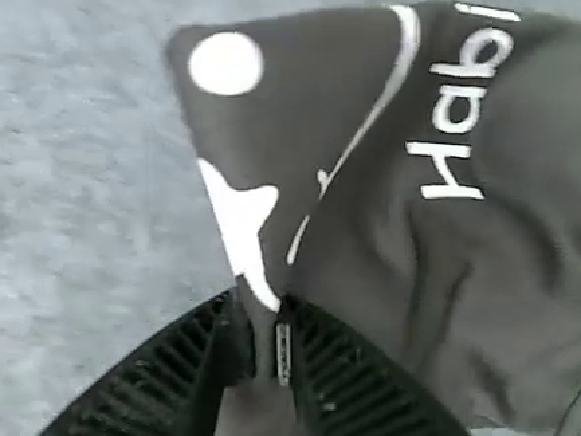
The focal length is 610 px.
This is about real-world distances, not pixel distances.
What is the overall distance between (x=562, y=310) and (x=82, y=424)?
0.449ft

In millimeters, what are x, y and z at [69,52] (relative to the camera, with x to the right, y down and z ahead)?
(-79, -59, 216)

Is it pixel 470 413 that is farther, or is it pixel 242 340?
pixel 470 413

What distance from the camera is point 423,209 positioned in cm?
17.3

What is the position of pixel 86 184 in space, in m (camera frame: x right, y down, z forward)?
(-0.074, -0.012, 0.220)

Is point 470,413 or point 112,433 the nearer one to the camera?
point 112,433

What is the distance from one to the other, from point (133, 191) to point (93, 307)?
0.148ft

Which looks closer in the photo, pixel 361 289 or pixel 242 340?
pixel 242 340

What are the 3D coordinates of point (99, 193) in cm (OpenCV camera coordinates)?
(-6.9, -0.9, 22.2)

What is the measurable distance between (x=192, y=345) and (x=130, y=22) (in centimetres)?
14.9

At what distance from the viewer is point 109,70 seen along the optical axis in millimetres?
219

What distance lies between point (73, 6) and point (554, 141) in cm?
16.5

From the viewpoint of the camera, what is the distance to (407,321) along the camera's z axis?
17.8 centimetres

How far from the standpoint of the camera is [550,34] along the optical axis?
0.522 feet

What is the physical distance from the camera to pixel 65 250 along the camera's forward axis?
0.221 m

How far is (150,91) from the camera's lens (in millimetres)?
222

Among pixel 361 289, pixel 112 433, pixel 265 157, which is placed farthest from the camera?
pixel 361 289

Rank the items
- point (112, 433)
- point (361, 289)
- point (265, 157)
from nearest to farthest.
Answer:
point (112, 433), point (265, 157), point (361, 289)

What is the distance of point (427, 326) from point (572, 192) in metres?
0.054

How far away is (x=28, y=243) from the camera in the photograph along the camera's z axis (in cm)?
21.8

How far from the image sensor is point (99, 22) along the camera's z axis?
8.55 inches

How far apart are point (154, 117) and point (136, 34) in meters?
0.030

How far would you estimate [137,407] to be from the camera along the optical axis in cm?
9.3
